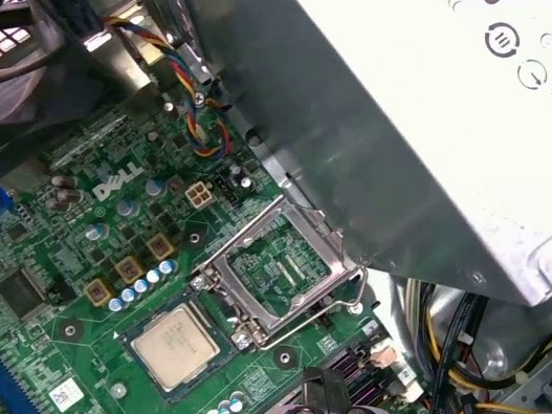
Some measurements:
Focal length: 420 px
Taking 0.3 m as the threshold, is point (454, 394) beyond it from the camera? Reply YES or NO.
NO
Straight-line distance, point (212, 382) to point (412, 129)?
0.176 m
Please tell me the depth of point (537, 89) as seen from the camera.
0.072 m
